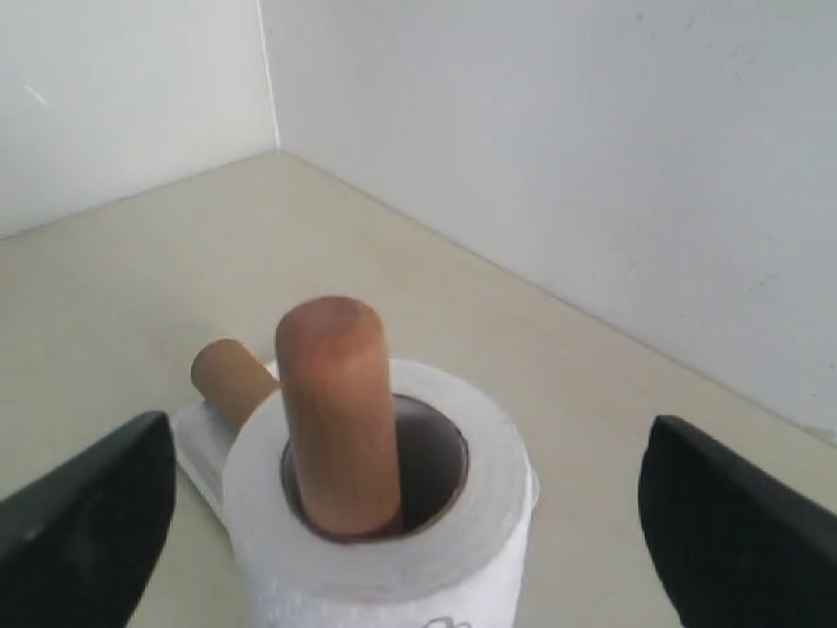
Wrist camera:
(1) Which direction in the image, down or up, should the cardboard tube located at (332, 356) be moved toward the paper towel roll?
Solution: down
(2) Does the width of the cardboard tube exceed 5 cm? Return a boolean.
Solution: false
